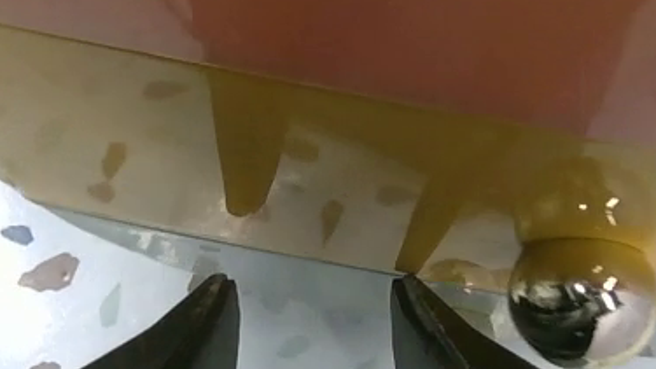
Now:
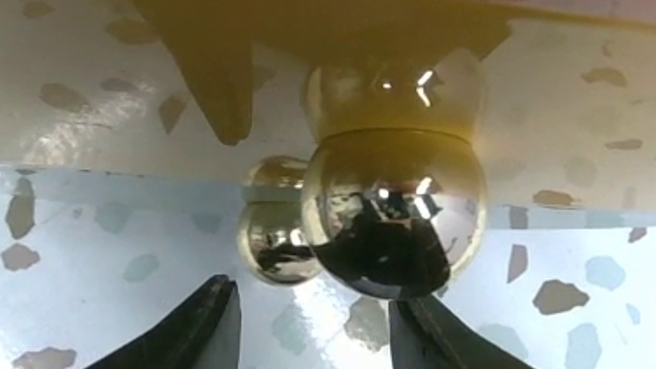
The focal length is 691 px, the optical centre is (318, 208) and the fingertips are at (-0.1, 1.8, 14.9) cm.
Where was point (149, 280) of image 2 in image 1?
[299, 358]
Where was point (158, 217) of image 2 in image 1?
[312, 305]
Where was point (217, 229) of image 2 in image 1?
[362, 321]
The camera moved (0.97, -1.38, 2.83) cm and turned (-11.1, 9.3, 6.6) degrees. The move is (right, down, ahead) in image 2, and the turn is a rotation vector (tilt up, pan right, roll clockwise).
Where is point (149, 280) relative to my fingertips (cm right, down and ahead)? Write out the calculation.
Match in image 1: (299, 358)
Lens distortion: small
With the camera's turn undone = (299, 358) rotated by (11.1, -9.3, -6.6) degrees = (197, 231)
Disparity in y = 231 − 280 = -49 px
Pixels from centre = 231 − 208 = 23 px
Depth = (focal length × move down − pixels from centre × move ahead) ÷ disparity = (691 × (-1.38) − 23 × 2.83) ÷ (-49) = (-953.58 − 65.09) ÷ (-49) = -1018.67 ÷ (-49) = 20.8 cm
Right of the camera = (x − centre x) × depth ÷ focal length = (149 − 318) × 20.8 ÷ 691 = -5.1 cm
Down from the camera = (y − centre y) × depth ÷ focal length = (280 − 208) × 20.8 ÷ 691 = 2.2 cm
From the fingertips = (right, down, depth) − fingertips = (-5.1, 2.2, 20.8) − (-0.1, 1.8, 14.9) = (-5.0, 0.4, 5.9) cm
Between the fingers? no
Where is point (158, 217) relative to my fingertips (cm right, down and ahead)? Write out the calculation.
Match in image 1: (312, 305)
Lens distortion: small
With the camera's turn undone = (312, 305) rotated by (11.1, -9.3, -6.6) degrees = (203, 177)
Disparity in x = 203 − 158 = 45 px
Pixels from centre = 203 − 318 = -115 px
Depth = (focal length × move right − pixels from centre × move ahead) ÷ disparity = (691 × 0.97 − (-115) × 2.83) ÷ 45 = (670.27 − (-325.45)) ÷ 45 = 995.72 ÷ 45 = 22.1 cm
Right of the camera = (x − centre x) × depth ÷ focal length = (158 − 318) × 22.1 ÷ 691 = -5.1 cm
Down from the camera = (y − centre y) × depth ÷ focal length = (217 − 208) × 22.1 ÷ 691 = 0.3 cm
From the fingertips = (right, down, depth) − fingertips = (-5.1, 0.3, 22.1) − (-0.1, 1.8, 14.9) = (-5.0, -1.5, 7.2) cm
Between the fingers? no
